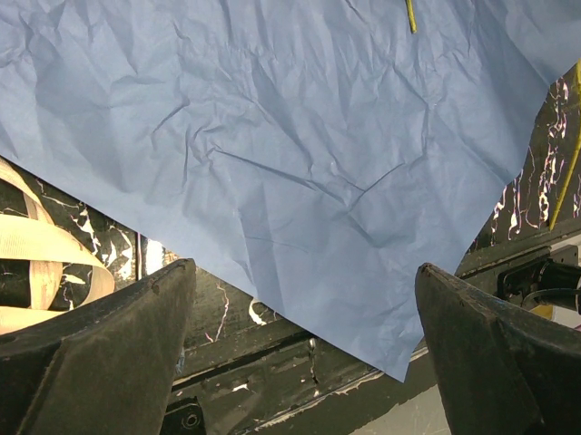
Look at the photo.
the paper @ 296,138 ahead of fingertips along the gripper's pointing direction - 0.19 metres.
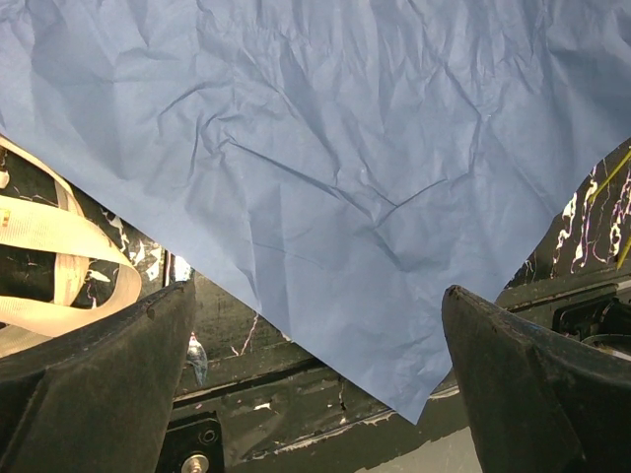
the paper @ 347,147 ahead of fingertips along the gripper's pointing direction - 0.19 metres.
